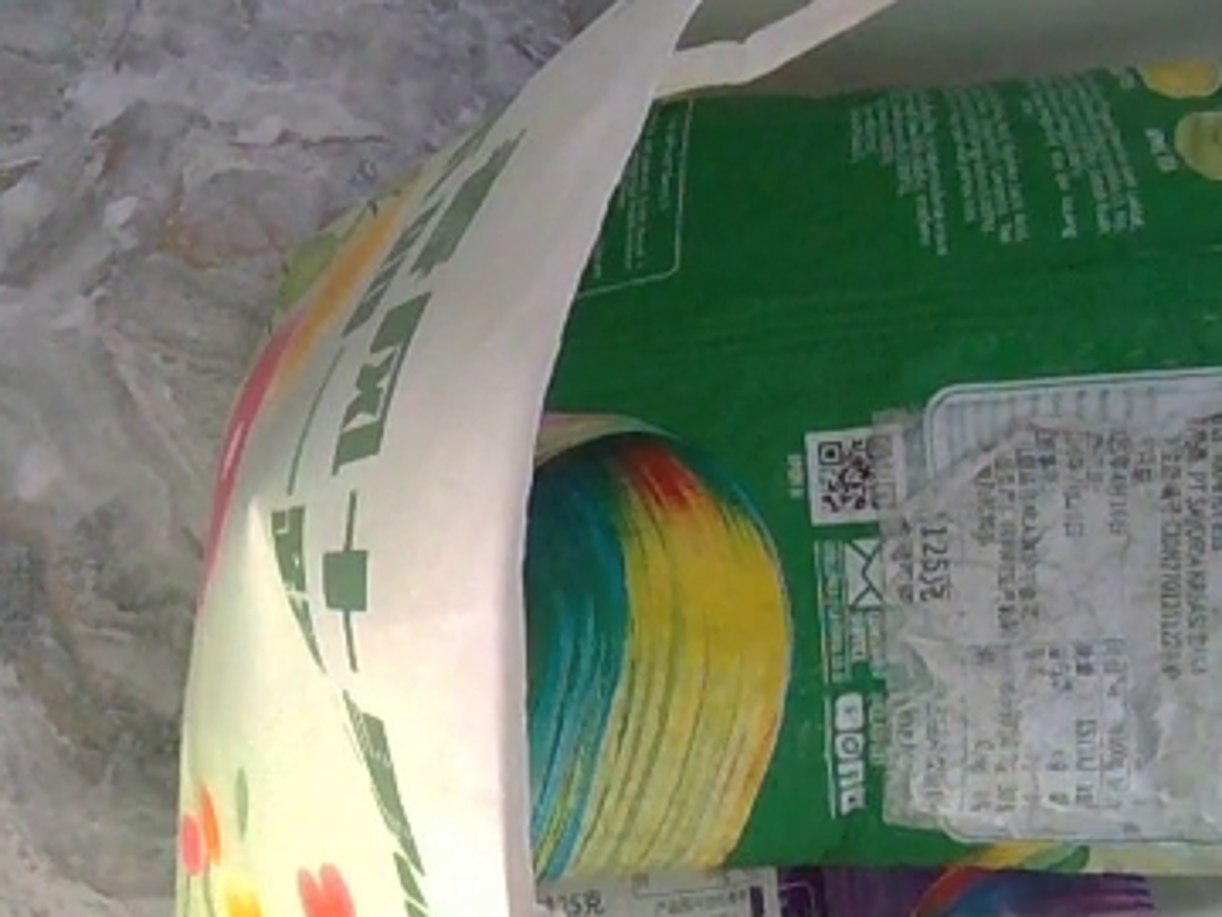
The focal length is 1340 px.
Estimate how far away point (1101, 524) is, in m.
0.160
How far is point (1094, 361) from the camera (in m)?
0.161
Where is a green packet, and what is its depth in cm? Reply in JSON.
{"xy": [996, 494], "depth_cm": 16.2}
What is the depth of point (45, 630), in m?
0.334
